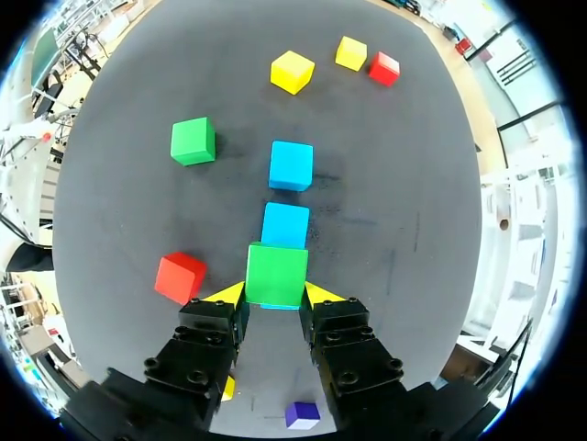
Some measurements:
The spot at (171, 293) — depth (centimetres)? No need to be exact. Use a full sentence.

From the lens, the spot at (171, 293) is about 12 centimetres away.

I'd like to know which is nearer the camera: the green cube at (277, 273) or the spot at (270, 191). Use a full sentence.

Measured from the camera, the closer of the green cube at (277, 273) and the spot at (270, 191) is the green cube at (277, 273).

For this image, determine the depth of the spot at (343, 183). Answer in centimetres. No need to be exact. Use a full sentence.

The estimated depth of the spot at (343, 183) from the camera is 16 centimetres.

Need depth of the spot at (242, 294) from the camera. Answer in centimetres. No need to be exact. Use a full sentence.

Measured from the camera, the spot at (242, 294) is 9 centimetres away.

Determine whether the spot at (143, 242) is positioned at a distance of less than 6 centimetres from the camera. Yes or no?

no

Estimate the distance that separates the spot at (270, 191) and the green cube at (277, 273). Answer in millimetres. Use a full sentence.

The direct distance between the spot at (270, 191) and the green cube at (277, 273) works out to 81 millimetres.

